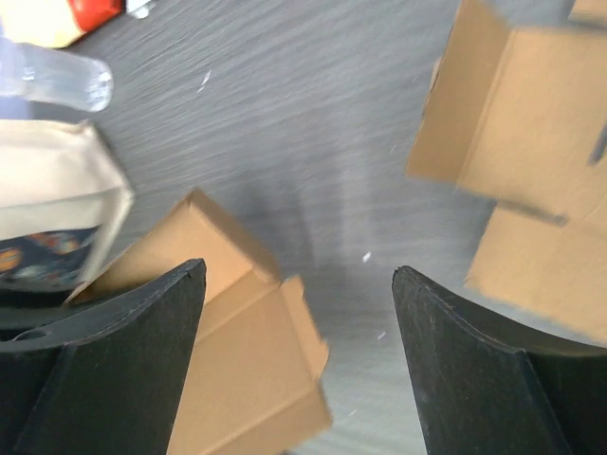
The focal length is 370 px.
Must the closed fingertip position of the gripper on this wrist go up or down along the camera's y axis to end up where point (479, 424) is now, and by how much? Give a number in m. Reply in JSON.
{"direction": "down", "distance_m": 0.024}

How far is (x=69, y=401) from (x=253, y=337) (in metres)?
0.20

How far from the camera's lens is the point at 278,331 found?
247 millimetres

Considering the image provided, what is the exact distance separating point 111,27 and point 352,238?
0.41 m

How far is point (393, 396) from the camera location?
28.7 centimetres

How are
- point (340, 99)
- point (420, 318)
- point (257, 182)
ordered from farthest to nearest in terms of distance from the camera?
point (257, 182), point (340, 99), point (420, 318)

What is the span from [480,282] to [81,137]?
0.48 meters

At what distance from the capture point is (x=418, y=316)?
0.389ft

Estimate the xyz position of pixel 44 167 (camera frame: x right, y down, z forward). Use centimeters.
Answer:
(-29.2, -6.7, 41.1)

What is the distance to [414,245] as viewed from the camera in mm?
266

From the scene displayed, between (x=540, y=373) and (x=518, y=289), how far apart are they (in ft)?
0.62

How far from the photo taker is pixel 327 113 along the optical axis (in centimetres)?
29.5

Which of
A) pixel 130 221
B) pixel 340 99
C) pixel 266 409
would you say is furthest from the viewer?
pixel 130 221

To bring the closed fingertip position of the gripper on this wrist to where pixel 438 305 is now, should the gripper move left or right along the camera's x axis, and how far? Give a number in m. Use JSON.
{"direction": "right", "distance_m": 0.039}

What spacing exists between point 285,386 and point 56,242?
0.36m

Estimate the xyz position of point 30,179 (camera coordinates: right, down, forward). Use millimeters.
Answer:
(-295, -51, 395)

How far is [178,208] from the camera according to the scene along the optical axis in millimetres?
237

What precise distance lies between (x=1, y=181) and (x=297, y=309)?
35.0 cm

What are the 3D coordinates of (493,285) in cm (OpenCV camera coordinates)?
(11.7, 3.6, 22.8)

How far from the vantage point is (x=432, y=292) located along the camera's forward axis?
0.360 feet

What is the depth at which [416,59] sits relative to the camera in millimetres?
252

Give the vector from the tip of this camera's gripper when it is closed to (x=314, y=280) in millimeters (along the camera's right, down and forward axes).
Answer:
(11, 27, 169)

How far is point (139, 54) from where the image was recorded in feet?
1.40

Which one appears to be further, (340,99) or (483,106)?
(340,99)

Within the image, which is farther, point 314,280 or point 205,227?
point 314,280

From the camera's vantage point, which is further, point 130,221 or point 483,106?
point 130,221

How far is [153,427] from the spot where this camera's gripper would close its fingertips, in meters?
0.07
